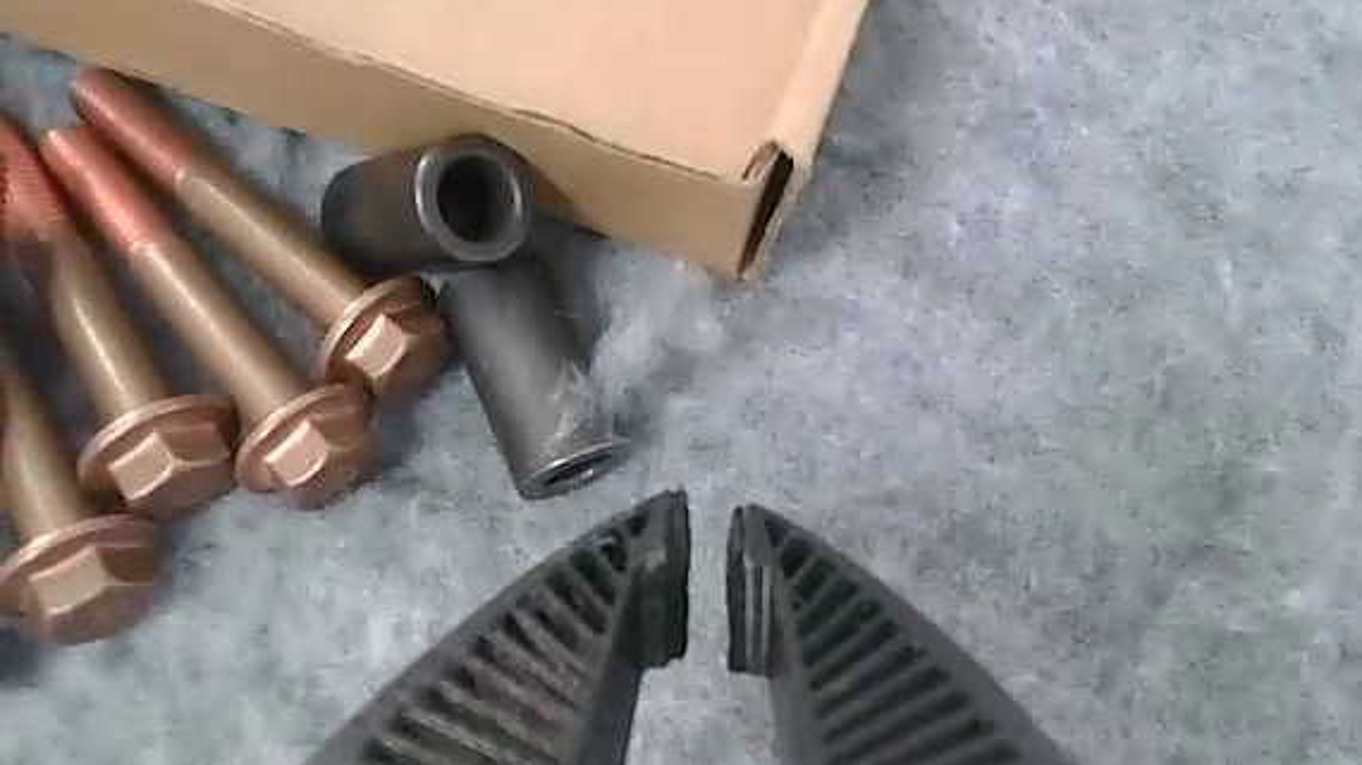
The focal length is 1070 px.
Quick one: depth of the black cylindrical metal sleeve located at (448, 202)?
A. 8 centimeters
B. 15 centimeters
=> B.
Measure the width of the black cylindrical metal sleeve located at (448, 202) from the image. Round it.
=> 2 centimeters
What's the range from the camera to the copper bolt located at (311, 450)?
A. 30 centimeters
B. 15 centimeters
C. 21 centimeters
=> B.
